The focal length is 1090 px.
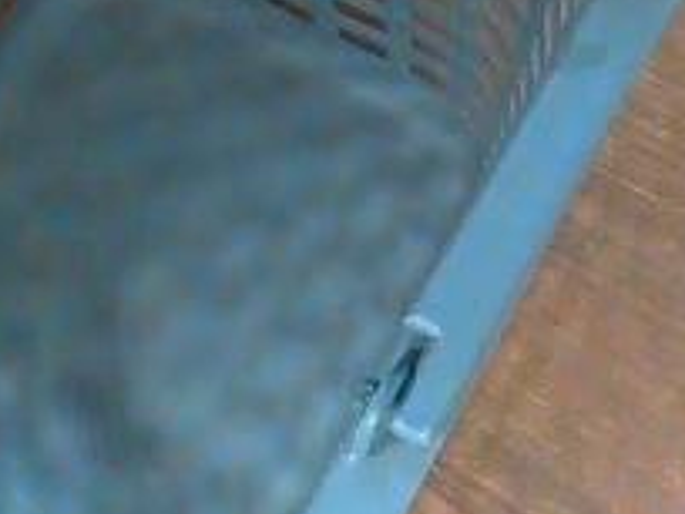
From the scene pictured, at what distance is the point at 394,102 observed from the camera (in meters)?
0.482

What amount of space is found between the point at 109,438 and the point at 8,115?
15.4 centimetres

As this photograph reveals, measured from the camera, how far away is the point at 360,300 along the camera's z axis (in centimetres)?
46.8

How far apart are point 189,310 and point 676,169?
228 mm

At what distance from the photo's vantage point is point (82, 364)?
476 mm

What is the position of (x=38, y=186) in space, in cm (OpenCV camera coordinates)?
(-13.5, -3.2, 49.4)

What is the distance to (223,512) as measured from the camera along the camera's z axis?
1.502ft

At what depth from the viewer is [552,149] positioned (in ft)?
0.606

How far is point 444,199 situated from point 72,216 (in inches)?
6.50

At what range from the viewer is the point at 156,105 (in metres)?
0.497

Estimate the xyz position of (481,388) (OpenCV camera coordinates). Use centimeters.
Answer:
(6.2, 5.7, 48.2)

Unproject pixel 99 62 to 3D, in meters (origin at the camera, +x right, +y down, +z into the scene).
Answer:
(-0.111, -0.090, 0.504)

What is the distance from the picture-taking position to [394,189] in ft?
1.560

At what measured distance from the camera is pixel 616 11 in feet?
0.626

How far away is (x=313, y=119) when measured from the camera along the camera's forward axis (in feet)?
1.596
